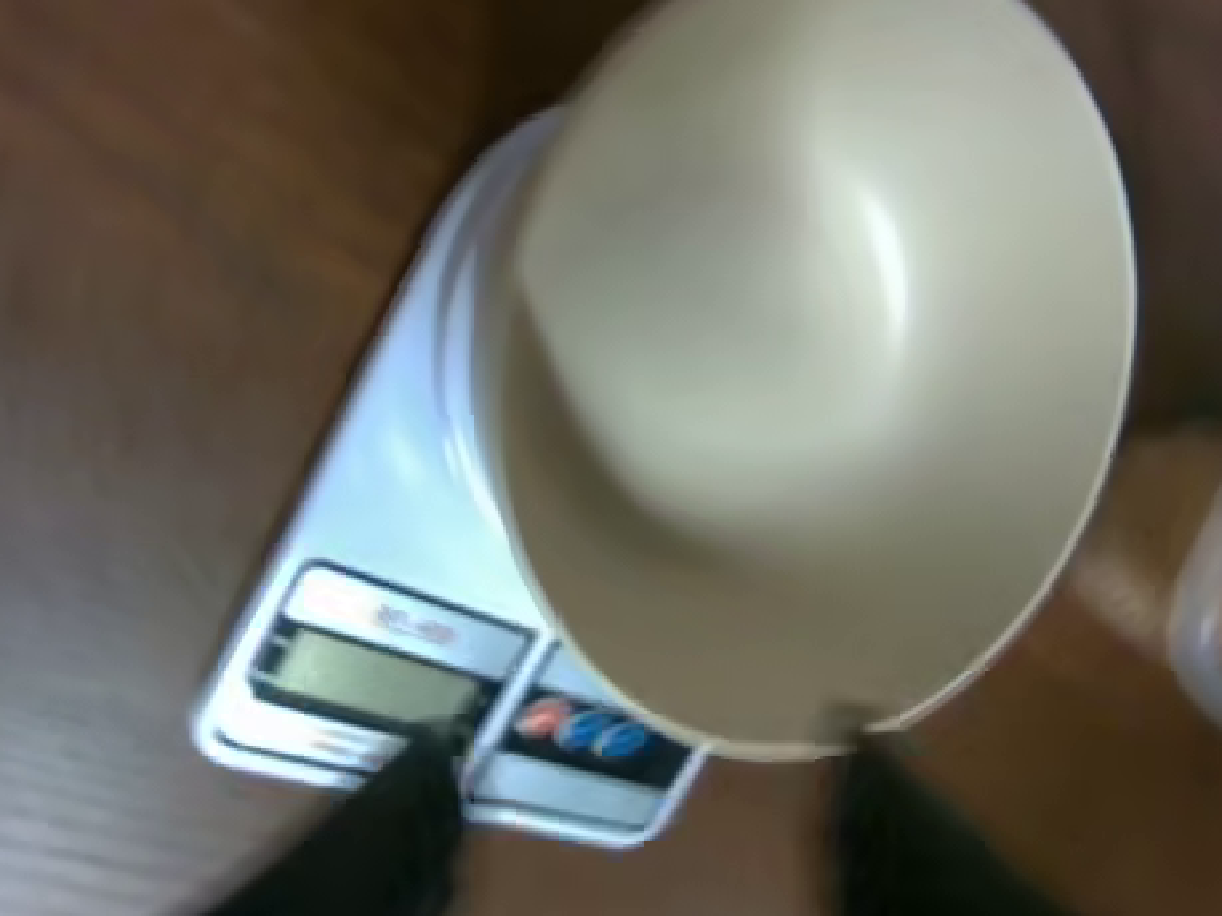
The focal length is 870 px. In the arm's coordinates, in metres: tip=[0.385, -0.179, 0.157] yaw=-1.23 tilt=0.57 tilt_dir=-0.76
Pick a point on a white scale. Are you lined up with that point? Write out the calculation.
White scale: pixel (392, 629)
Going straight down, the gripper lands at: (363, 498)
Error right in the image ≈ 0.006 m
Error up in the image ≈ -0.037 m
Image right, in the arm's axes = (cos(yaw), sin(yaw)) = (cos(-1.23), sin(-1.23)) = (0.334, -0.942)
Image up, in the arm's axes = (-sin(yaw), cos(yaw)) = (0.942, 0.334)
Move = error right × image right + error up × image up = 0.006 × (0.334, -0.942) + (-0.037) × (0.942, 0.334) = (-0.033, -0.018) m
New position = tip + move = (0.385, -0.179) + (-0.033, -0.018) = (0.352, -0.197) m
Distance to move = √((-0.033)² + (-0.018)²) = 0.038 m
Lined up (within 0.02 m)? 0.038 ≥ 0.02, so no
